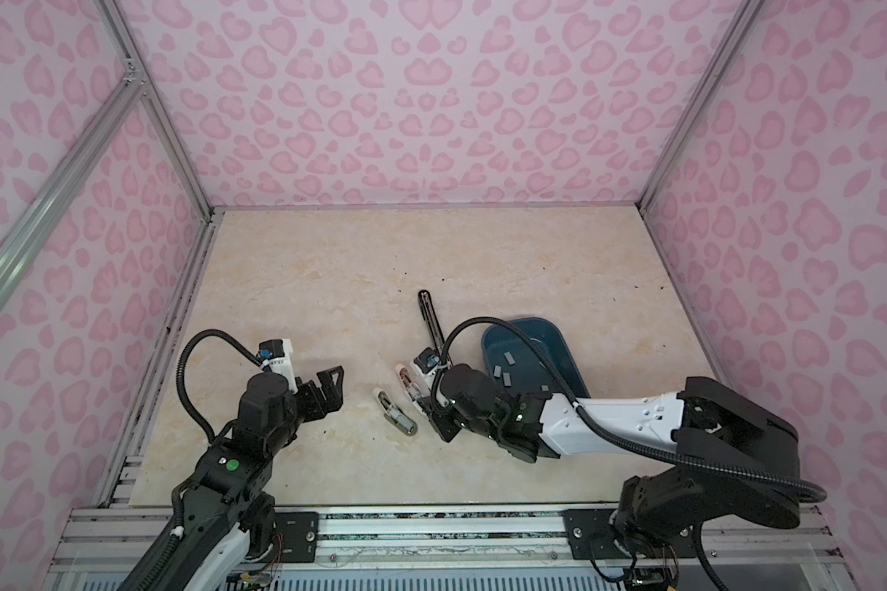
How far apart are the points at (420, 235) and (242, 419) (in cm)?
67.6
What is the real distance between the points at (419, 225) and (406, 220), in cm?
4.0
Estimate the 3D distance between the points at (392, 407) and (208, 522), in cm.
39.2
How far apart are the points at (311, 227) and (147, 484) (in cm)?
65.0
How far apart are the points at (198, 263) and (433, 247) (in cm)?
59.0
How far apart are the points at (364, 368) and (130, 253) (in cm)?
54.2
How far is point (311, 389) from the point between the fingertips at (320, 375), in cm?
11.3
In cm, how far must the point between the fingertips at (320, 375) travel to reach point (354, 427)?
12.6
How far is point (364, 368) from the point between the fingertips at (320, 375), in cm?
12.7
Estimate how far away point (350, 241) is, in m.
1.17
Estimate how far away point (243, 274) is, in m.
1.11
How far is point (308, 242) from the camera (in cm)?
116.6
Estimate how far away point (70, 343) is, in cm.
78.7
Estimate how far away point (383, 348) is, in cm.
97.4
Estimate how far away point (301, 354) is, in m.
0.96
